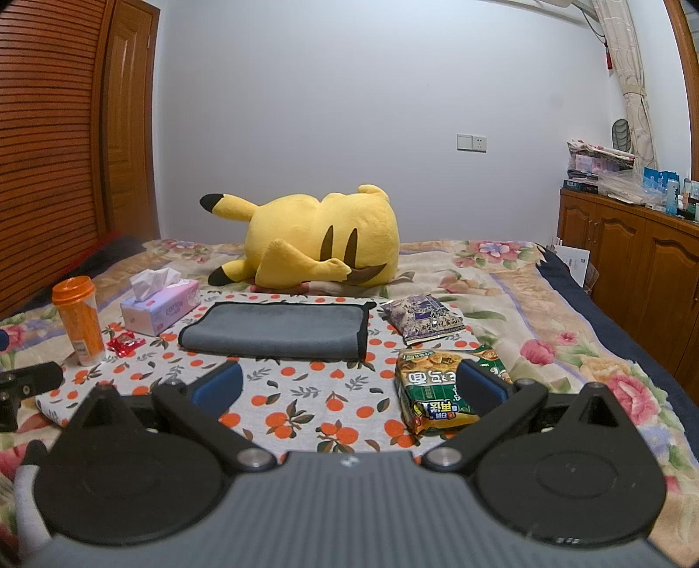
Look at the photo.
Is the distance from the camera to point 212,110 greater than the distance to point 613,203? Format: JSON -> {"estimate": true}
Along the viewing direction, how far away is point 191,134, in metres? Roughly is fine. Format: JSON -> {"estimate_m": 1.7}
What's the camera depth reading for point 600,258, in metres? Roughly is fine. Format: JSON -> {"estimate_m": 1.2}
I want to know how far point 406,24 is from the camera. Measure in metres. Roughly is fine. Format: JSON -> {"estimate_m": 1.3}
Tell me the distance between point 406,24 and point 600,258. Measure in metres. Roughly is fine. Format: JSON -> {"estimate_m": 1.6}
